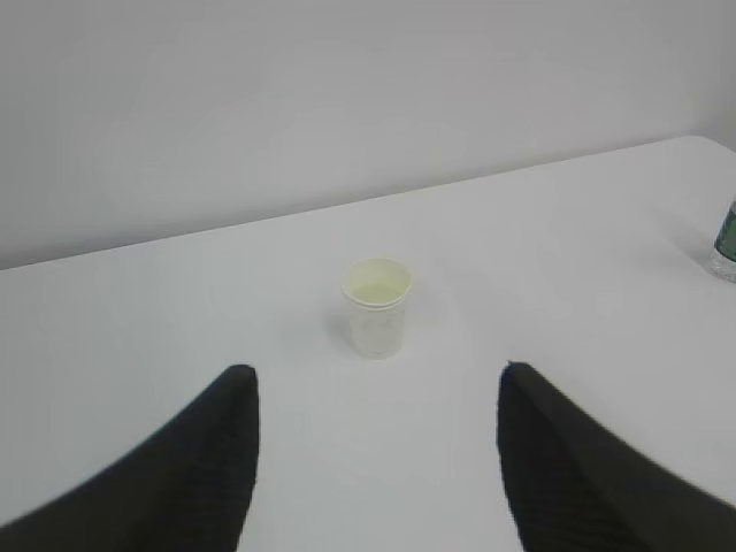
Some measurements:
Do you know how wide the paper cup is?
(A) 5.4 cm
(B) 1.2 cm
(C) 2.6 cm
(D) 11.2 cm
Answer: A
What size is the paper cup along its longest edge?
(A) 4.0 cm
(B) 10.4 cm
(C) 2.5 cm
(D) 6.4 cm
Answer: B
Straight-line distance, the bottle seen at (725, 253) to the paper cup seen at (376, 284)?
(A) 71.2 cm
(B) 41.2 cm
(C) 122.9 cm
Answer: B
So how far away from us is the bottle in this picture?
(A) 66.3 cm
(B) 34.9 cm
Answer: A
